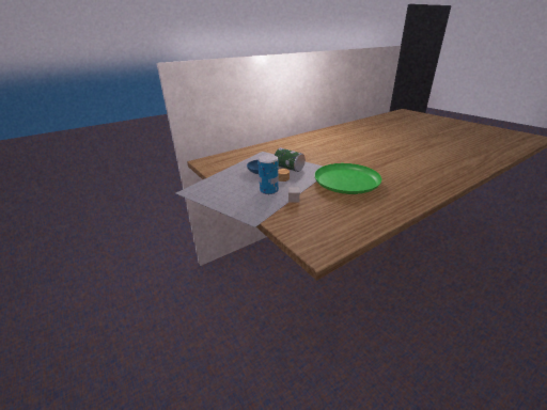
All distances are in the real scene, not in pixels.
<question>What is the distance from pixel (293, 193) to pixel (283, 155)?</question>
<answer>26.3cm</answer>
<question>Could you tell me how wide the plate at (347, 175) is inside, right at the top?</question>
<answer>23.2cm</answer>
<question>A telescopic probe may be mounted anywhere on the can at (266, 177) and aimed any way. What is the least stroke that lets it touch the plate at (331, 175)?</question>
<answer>13.6cm</answer>
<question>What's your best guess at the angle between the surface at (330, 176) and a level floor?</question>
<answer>1°</answer>
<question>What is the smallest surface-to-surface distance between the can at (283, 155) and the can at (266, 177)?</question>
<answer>12.8cm</answer>
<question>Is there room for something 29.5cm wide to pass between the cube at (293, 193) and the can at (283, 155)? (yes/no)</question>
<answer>no</answer>
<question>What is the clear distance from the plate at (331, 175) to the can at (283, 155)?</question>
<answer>7.3cm</answer>
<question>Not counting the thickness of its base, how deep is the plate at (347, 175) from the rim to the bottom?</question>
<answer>2.0cm</answer>
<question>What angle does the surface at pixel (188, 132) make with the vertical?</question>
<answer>0°</answer>
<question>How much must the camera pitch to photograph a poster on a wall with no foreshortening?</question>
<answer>31°</answer>
